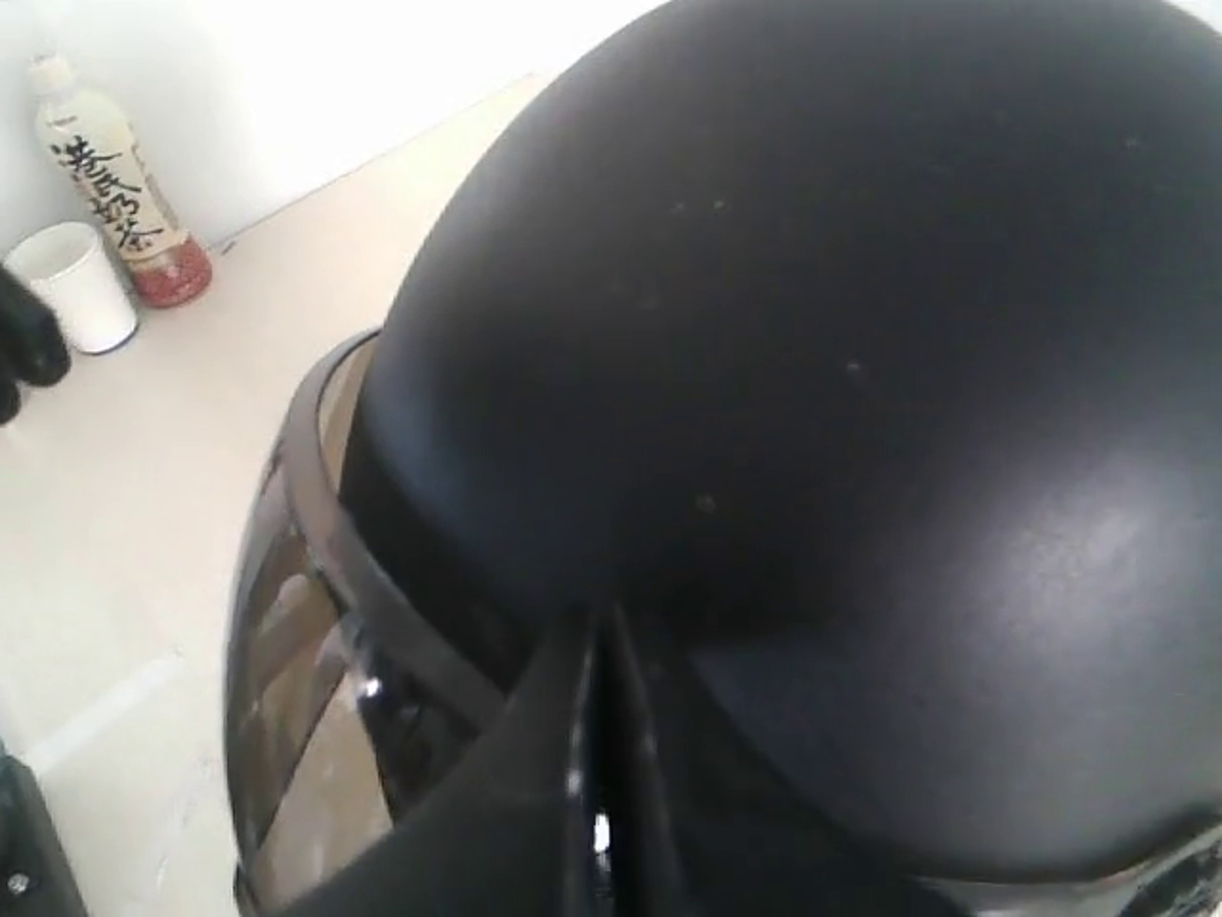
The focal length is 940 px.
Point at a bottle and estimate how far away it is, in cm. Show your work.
Location: (113, 184)
Opposite edges: (37, 57), (192, 301)
Size in the image = sqrt((192 - 37)^2 + (301 - 57)^2) = 289 px
True size ≈ 21.9 cm
Distance = focal length * true size / size in the image = 940 * 21.9 / 289 = 71.2 cm
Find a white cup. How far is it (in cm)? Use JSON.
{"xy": [73, 287], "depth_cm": 73.9}
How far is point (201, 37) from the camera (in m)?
0.78
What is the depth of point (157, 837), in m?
0.51
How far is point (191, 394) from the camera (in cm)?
75.1
